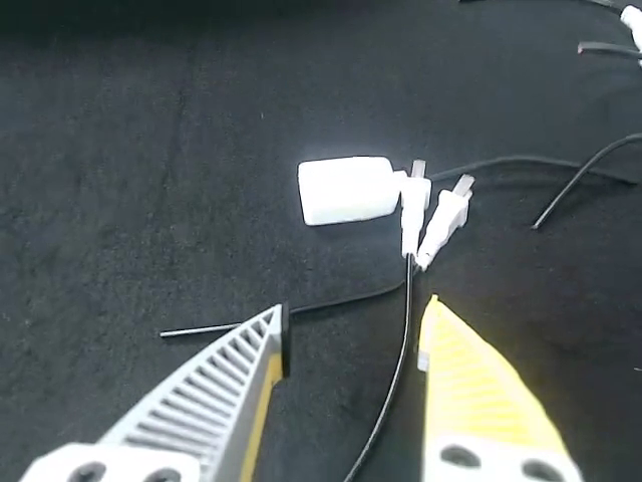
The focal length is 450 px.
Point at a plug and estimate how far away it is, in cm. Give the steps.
Pixel: (451, 213)
Edges: (432, 261), (465, 175)
Size in the image = √((465 - 432)² + (261 - 175)²) = 92 px
Physical size ≈ 4.7 cm
Depth = focal length · physical size / size in the image = 450 · 4.7 / 92 = 23.0 cm
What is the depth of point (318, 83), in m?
0.30
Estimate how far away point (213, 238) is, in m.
0.24
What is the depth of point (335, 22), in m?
0.33
